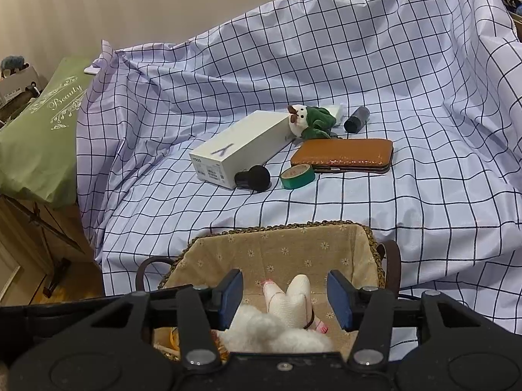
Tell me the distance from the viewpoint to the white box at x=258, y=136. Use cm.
46.7 cm.
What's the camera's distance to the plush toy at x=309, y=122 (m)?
0.479 m.
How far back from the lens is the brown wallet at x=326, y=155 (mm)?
430 mm.
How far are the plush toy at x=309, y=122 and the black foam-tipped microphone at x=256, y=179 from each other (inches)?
5.8 in.
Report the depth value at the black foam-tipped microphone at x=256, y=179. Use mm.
421 mm.
